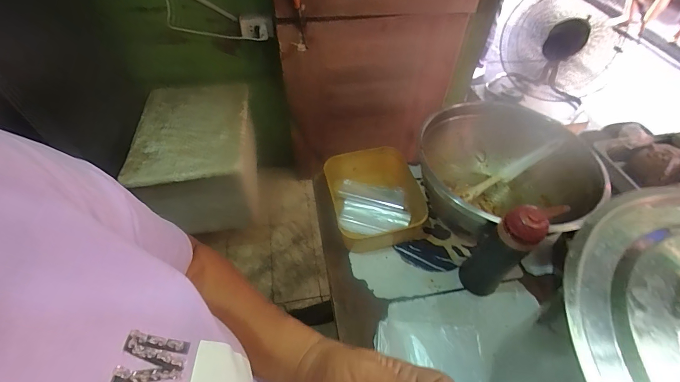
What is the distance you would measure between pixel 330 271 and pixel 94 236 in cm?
42.2

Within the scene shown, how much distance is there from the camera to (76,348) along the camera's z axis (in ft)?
0.535

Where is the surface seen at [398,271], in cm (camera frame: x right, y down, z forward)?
(10.5, 14.4, 57.8)

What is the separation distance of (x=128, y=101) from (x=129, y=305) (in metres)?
1.438

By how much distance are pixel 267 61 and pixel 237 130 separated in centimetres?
38.9

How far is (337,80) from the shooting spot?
145.5cm

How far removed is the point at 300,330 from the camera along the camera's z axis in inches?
12.37

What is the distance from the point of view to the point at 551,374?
1.262 ft

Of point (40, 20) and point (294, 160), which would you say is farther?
point (294, 160)

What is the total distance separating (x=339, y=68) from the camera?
1.399 meters

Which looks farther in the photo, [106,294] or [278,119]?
[278,119]

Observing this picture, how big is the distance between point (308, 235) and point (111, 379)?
1.450m

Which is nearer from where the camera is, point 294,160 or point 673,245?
point 673,245

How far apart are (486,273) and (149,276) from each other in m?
0.499

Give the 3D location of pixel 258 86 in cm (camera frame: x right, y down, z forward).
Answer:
(-37.8, -48.5, 149.9)

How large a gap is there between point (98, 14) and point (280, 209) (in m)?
1.082

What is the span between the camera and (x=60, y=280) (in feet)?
0.562

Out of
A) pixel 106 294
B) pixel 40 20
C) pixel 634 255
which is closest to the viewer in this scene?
pixel 106 294

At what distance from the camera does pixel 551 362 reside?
39.5 cm

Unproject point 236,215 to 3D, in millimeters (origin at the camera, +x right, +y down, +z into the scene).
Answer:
(-382, 91, 1186)

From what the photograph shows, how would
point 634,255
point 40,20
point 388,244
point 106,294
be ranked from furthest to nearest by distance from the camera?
point 40,20 → point 388,244 → point 634,255 → point 106,294

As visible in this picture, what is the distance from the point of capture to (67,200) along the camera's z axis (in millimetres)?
193

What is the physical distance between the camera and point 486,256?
20.69 inches
